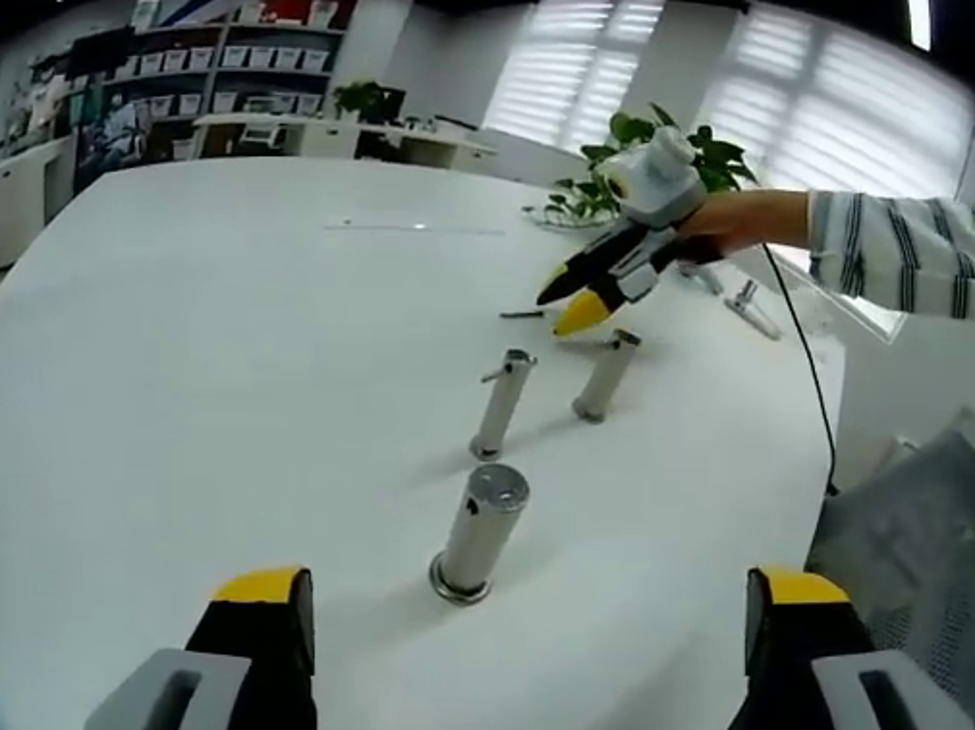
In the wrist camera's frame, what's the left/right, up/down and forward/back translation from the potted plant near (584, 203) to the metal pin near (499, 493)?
left: 12.6 centimetres, down: 40.8 centimetres and back: 61.9 centimetres

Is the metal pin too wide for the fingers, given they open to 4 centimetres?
no

